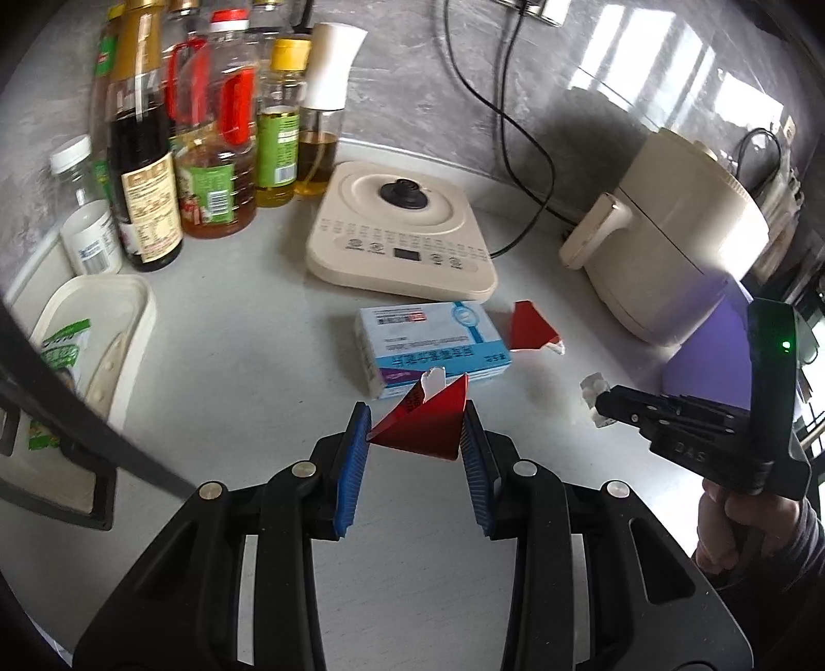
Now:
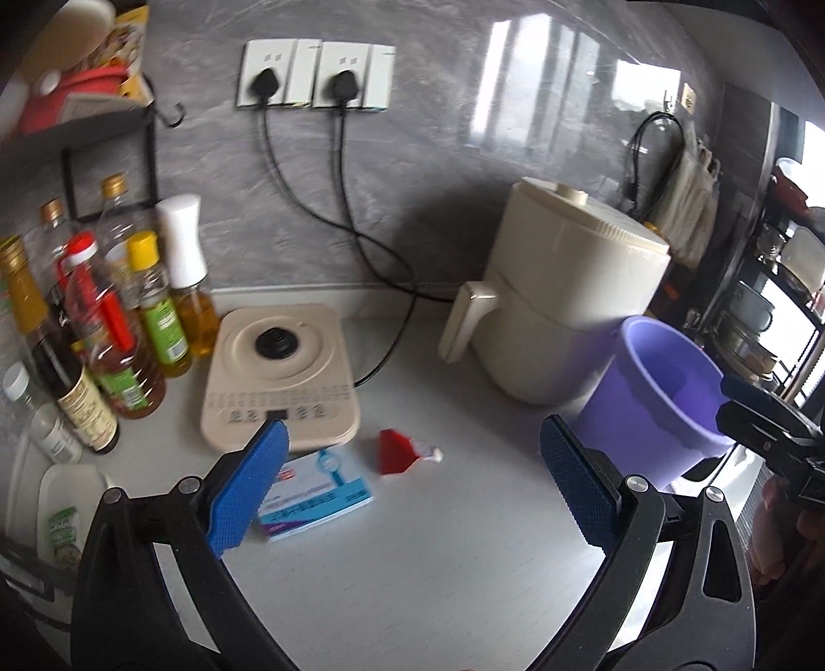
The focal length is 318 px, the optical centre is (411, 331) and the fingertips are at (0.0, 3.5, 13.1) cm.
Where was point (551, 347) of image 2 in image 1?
[670, 278]
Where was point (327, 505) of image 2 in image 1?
[463, 361]
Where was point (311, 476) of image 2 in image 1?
[445, 325]
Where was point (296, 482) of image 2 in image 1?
[427, 327]
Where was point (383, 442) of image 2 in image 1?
[518, 314]
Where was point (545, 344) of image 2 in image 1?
[665, 272]
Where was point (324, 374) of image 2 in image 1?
[459, 233]
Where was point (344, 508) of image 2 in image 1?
[482, 369]
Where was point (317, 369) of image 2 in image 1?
[451, 227]
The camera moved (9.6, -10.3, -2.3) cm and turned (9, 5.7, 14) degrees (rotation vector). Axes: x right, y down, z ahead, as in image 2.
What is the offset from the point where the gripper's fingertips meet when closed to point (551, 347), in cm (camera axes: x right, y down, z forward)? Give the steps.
In image 1: (670, 278)
Lens distortion: too large to triangulate
Depth by eye ≈ 33.5 cm
Right of the camera ≈ 15.9 cm
Down from the camera ≈ 1.9 cm
Offset = (right, down, depth) − fingertips = (15.9, 1.9, 33.5) − (0.0, 3.5, 13.1) = (15.9, -1.6, 20.4) cm
If I closed now, would that point be between the fingertips? no
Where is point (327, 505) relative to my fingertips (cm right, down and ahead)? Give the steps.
In image 1: (463, 361)
Lens distortion: too large to triangulate
Depth by eye ≈ 23.7 cm
Right of the camera ≈ -7.3 cm
Down from the camera ≈ 15.0 cm
Offset = (right, down, depth) − fingertips = (-7.3, 15.0, 23.7) − (0.0, 3.5, 13.1) = (-7.3, 11.5, 10.6) cm
If I closed now, would that point be between the fingertips? no
